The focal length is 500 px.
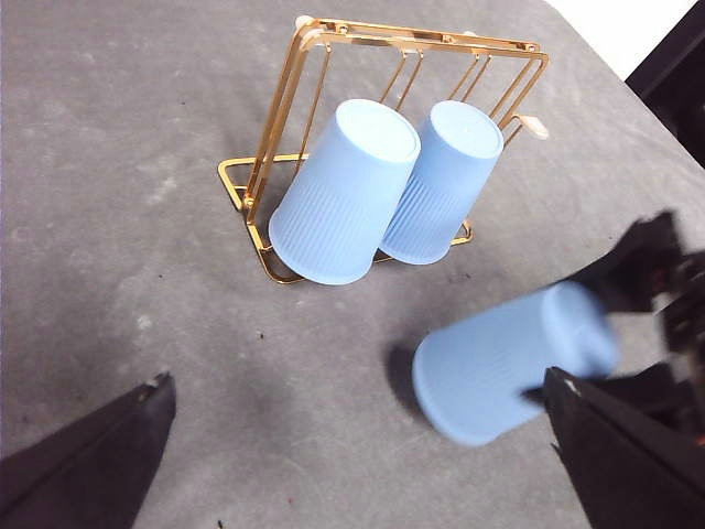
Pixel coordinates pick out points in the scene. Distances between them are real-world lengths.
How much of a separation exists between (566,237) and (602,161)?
8.09 inches

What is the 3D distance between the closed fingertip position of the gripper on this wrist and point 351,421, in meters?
0.241

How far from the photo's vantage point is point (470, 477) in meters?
0.363

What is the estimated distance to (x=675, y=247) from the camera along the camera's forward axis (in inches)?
10.82

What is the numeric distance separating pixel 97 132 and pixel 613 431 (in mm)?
424

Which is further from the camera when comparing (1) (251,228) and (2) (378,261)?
(2) (378,261)

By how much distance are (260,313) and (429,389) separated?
0.438 feet

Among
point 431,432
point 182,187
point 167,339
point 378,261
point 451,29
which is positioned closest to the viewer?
point 167,339

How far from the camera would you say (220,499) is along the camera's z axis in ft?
0.962

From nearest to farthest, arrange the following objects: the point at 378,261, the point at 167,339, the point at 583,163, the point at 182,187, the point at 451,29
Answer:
1. the point at 167,339
2. the point at 182,187
3. the point at 378,261
4. the point at 583,163
5. the point at 451,29

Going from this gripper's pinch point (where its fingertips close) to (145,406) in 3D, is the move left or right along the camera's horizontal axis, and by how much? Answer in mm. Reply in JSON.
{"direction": "left", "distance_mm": 47}

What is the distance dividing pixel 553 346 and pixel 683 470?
200mm

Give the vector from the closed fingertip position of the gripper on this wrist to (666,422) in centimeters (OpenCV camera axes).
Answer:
(13.8, 4.2, 10.5)

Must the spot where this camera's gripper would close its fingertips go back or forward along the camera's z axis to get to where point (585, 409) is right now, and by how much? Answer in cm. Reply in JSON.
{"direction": "back", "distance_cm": 2.2}

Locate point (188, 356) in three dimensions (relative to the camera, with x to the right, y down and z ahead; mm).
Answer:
(-114, 60, 332)

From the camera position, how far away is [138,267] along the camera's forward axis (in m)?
0.352

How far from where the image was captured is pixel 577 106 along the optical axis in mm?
781

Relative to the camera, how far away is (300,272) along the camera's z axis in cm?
34.6

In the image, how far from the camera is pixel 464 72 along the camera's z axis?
2.302 ft

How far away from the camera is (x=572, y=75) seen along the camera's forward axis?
33.05 inches

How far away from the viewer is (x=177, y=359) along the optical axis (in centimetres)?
32.8

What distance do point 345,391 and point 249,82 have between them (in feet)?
1.082

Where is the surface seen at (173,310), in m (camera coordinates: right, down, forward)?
(-0.129, 0.031, 0.345)

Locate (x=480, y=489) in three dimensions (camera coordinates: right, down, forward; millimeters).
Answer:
(86, 161, 360)

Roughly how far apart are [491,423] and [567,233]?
0.340 metres

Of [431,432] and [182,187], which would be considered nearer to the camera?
[431,432]

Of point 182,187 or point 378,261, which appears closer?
point 182,187
